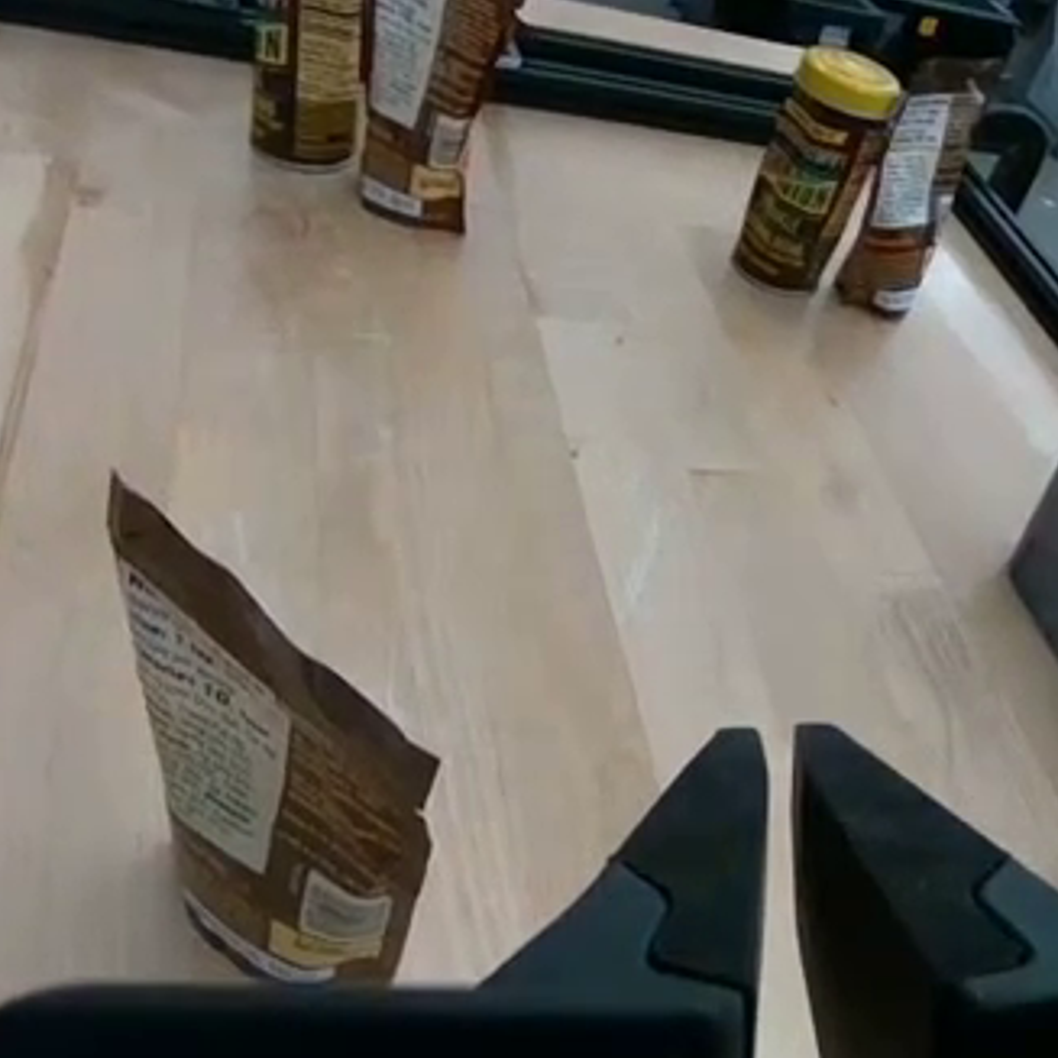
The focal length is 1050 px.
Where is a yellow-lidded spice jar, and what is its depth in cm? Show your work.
Pixel: (816, 156)
Edges: (767, 152), (858, 187)
Apparent size = √((858 - 767)² + (187 - 152)²) = 97 px
Physical size ≈ 4.7 cm
Distance from the camera = focal length × physical size / apparent size = 1050 × 4.7 / 97 = 50.9 cm
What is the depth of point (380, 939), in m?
0.23
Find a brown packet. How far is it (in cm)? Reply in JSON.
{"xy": [292, 771], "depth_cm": 19.6}
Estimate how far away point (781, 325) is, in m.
0.52
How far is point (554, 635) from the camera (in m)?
0.34
